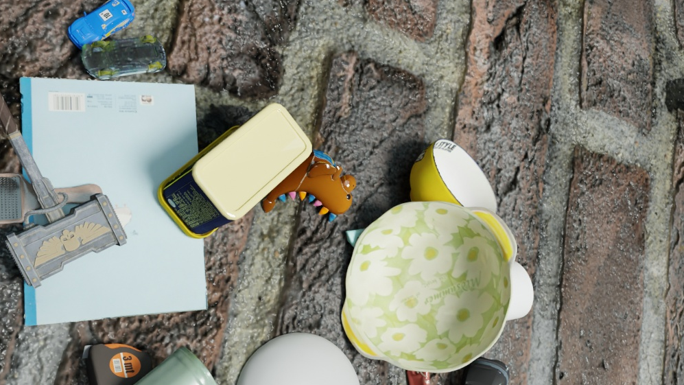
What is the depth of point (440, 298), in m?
0.69
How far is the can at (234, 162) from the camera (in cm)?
65.5
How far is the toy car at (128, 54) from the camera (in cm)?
68.0
